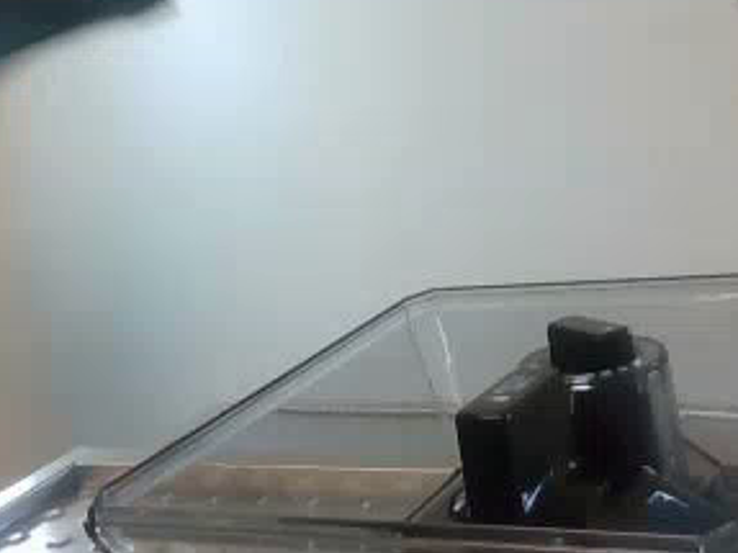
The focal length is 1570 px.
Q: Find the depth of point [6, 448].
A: The camera is 147.9 cm from point [6, 448].
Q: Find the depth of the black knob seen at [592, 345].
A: The camera is 35.3 cm from the black knob seen at [592, 345].
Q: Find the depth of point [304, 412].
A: The camera is 39.2 cm from point [304, 412].
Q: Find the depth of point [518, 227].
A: The camera is 116.5 cm from point [518, 227].
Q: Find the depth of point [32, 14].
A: The camera is 31.1 cm from point [32, 14].
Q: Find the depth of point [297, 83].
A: The camera is 123.6 cm from point [297, 83].
